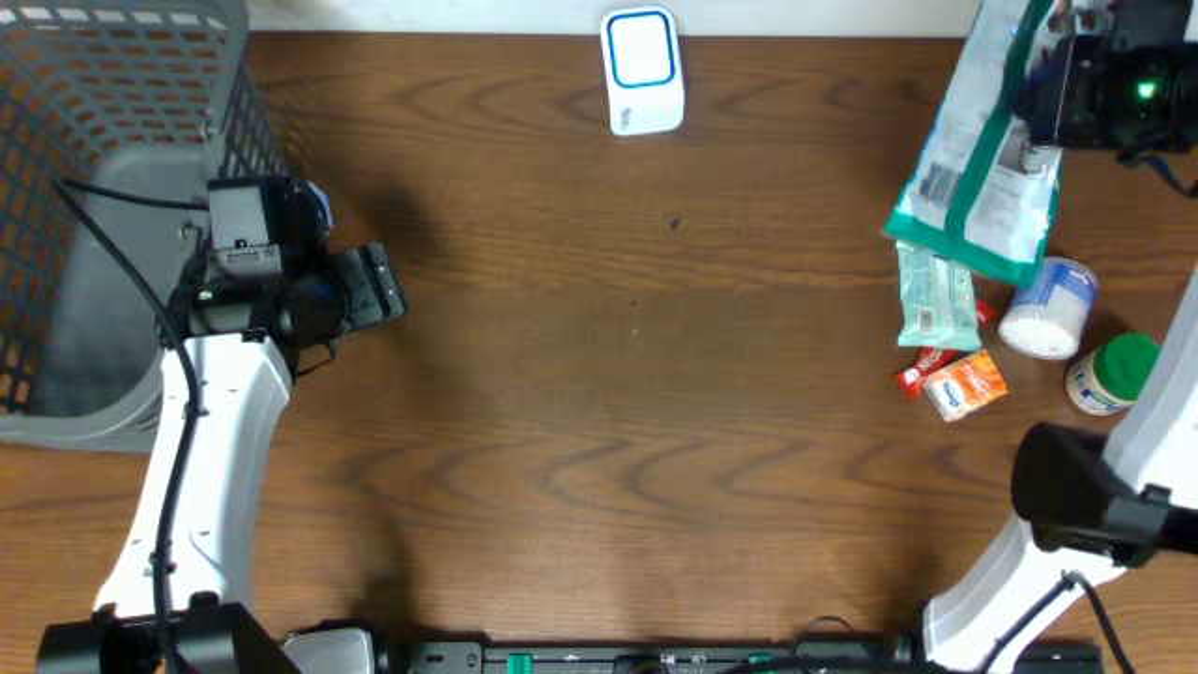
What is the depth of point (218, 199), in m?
0.59
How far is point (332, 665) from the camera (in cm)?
61.2
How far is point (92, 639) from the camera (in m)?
0.40
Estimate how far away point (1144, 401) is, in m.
0.46
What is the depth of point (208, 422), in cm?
48.1
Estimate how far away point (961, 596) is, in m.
0.65
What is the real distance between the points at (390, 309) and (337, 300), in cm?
5.5
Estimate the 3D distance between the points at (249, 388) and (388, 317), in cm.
24.1
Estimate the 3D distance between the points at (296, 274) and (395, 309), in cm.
9.7
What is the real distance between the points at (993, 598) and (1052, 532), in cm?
10.4
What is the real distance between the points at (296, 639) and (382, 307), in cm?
27.5
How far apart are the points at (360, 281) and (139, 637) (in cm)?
35.4
